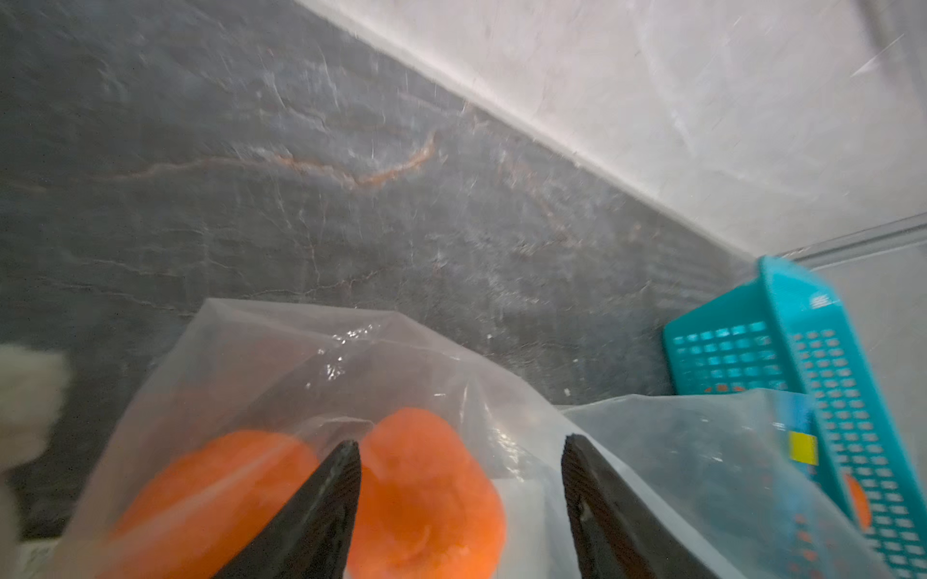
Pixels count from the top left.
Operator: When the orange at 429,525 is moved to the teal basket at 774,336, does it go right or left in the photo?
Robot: Right
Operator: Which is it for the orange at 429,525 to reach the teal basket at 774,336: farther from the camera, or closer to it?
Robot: Farther
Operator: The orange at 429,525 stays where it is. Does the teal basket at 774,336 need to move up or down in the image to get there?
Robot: Down
